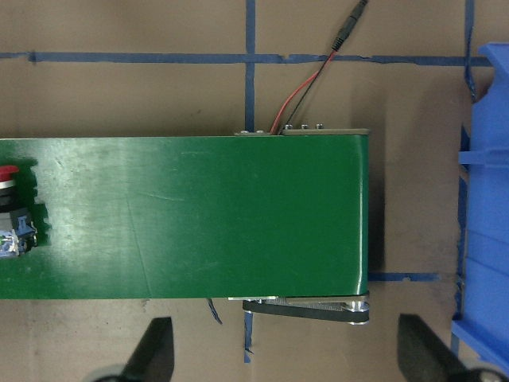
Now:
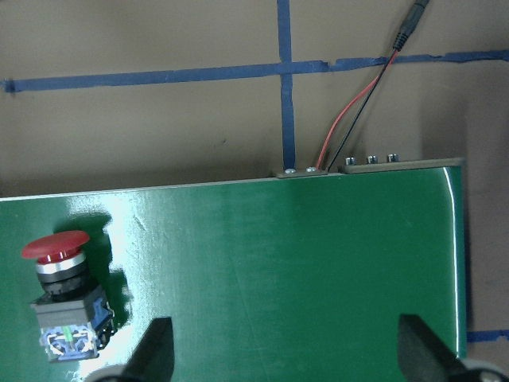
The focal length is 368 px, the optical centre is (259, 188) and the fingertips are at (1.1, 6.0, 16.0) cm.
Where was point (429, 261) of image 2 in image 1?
[341, 206]
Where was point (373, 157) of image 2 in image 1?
[305, 125]
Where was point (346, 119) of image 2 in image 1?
[294, 101]
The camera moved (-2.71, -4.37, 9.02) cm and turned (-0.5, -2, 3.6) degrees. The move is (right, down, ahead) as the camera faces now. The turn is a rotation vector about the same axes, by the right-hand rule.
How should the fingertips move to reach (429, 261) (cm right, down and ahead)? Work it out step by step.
Match in image 1: (341, 206)
Lens distortion: small
Corrected for the turn = (341, 206) rotated by (0.5, 2, -3.6) degrees = (355, 197)
Disparity in x = 355 - 429 = -74 px
Pixels from centre = 355 - 259 = 96 px
Depth = (focal length * move right - pixels from centre * move ahead) / disparity = (368 * (-2.71) - 96 * 9.02) / (-74) = (-997.28 - 865.92) / (-74) = -1863.2 / (-74) = 25.2 cm
Right of the camera = (x - centre x) * depth / focal length = (429 - 259) * 25.2 / 368 = 11.6 cm
Down from the camera = (y - centre y) * depth / focal length = (261 - 188) * 25.2 / 368 = 5.0 cm
From the fingertips = (right, down, depth) - fingertips = (11.6, 5.0, 25.2) - (1.1, 6.0, 16.0) = (10.5, -1.0, 9.2) cm
Between the fingers? no
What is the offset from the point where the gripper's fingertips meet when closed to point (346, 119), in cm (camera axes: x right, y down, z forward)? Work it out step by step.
Match in image 1: (294, 101)
Lens distortion: small
Corrected for the turn = (294, 101) rotated by (0.5, 2, -3.6) degrees = (301, 95)
Disparity in x = 301 - 346 = -45 px
Pixels from centre = 301 - 259 = 42 px
Depth = (focal length * move right - pixels from centre * move ahead) / disparity = (368 * (-2.71) - 42 * 9.02) / (-45) = (-997.28 - 378.84) / (-45) = -1376.12 / (-45) = 30.6 cm
Right of the camera = (x - centre x) * depth / focal length = (346 - 259) * 30.6 / 368 = 7.2 cm
Down from the camera = (y - centre y) * depth / focal length = (119 - 188) * 30.6 / 368 = -5.7 cm
From the fingertips = (right, down, depth) - fingertips = (7.2, -5.7, 30.6) - (1.1, 6.0, 16.0) = (6.1, -11.7, 14.6) cm
Between the fingers? no
